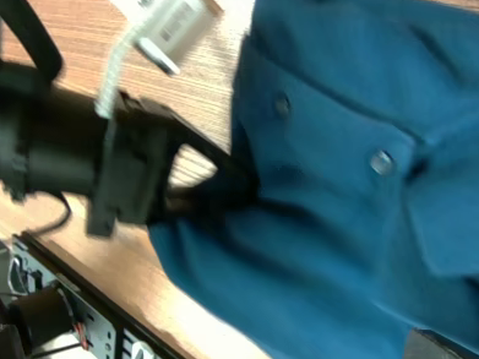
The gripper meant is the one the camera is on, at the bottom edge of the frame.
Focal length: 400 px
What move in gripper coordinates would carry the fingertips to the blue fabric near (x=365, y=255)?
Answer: Right 8.2 cm; down 5.1 cm; forward 12.3 cm.
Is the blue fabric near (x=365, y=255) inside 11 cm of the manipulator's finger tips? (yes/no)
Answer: No.
